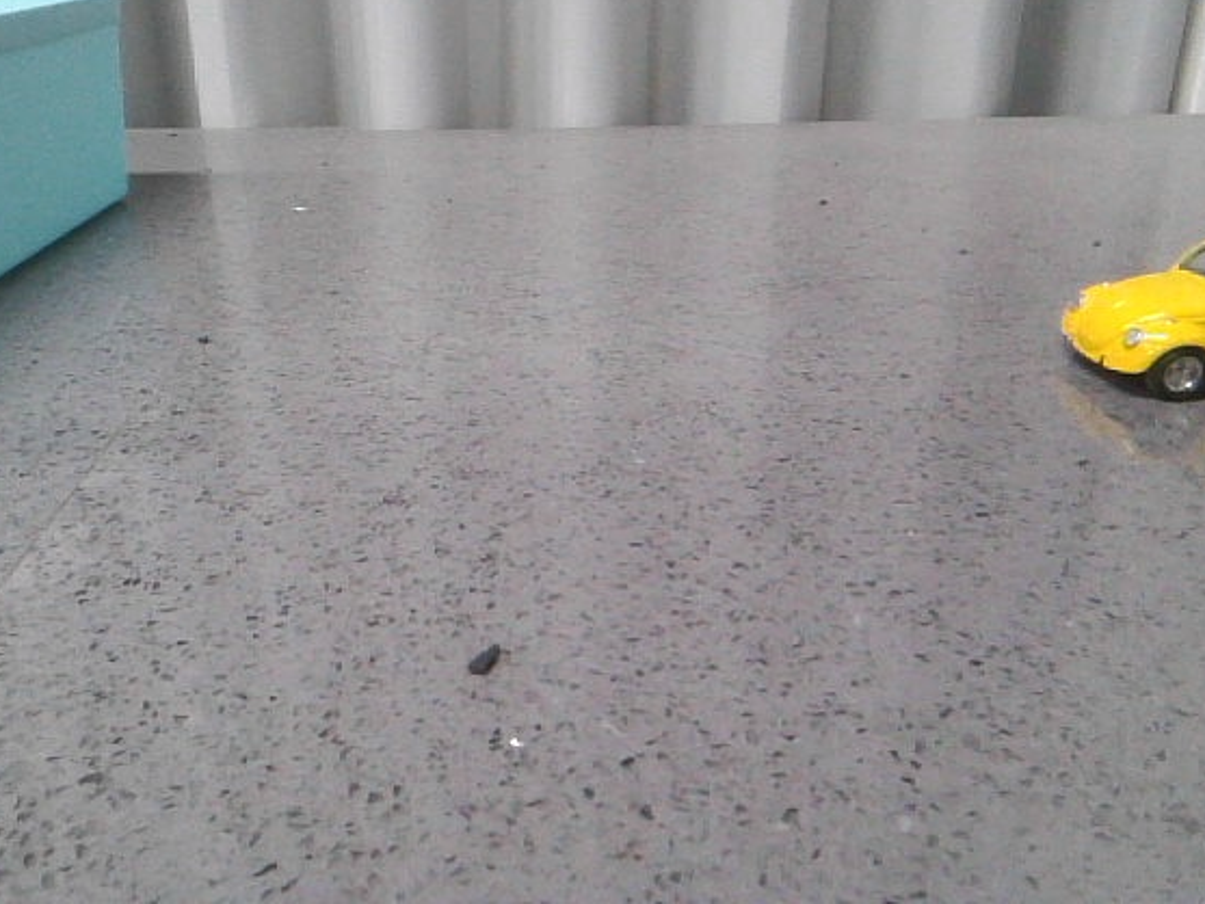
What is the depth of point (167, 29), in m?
0.802
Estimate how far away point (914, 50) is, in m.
0.733
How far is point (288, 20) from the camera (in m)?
0.742
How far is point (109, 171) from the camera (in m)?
0.527
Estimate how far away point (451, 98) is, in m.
0.746
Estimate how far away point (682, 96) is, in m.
0.779
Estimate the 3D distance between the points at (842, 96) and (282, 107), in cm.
40.8
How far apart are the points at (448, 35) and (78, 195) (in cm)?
31.6
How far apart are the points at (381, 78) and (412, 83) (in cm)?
2.1
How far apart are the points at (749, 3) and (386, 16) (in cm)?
23.8
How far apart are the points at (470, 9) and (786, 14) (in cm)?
21.6
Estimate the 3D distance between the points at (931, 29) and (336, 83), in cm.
42.4
